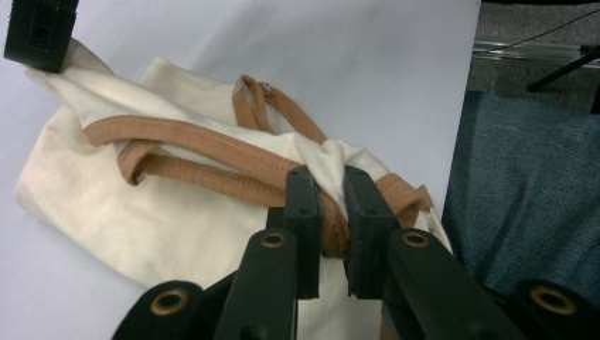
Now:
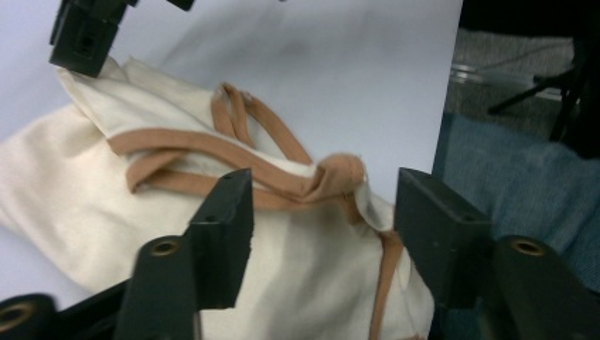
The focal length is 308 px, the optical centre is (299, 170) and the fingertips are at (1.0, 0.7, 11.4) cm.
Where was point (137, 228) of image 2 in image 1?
[161, 221]
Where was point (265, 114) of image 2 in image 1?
[284, 102]
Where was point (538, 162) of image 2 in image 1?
[576, 136]
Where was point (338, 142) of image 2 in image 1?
[358, 126]
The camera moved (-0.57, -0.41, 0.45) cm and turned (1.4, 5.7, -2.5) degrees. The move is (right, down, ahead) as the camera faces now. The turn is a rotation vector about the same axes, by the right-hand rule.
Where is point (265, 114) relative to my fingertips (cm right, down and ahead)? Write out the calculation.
In image 1: (284, 102)
Lens distortion: small
With the camera's turn undone = (284, 102) rotated by (-1.4, -5.7, 2.5) degrees = (256, 108)
Shift in x = 256 - 265 = -9 px, too small to triangulate
Depth ≈ 19.3 cm
Right of the camera = (x - centre x) × depth / focal length = (265 - 299) × 19.3 / 308 = -2.1 cm
Down from the camera = (y - centre y) × depth / focal length = (114 - 170) × 19.3 / 308 = -3.5 cm
From the fingertips = (right, down, depth) - fingertips = (-2.1, -3.5, 19.3) - (1.0, 0.7, 11.4) = (-3.1, -4.2, 7.9) cm
Between the fingers? no
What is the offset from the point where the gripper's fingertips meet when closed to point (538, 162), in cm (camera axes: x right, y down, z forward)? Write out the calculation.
In image 1: (576, 136)
Lens distortion: small, but the parallax is too slight for a reliable depth
Depth ≈ 23.5 cm
Right of the camera ≈ 18.5 cm
Down from the camera ≈ -0.7 cm
From the fingertips = (right, down, depth) - fingertips = (18.5, -0.7, 23.5) - (1.0, 0.7, 11.4) = (17.5, -1.4, 12.1) cm
Between the fingers? no
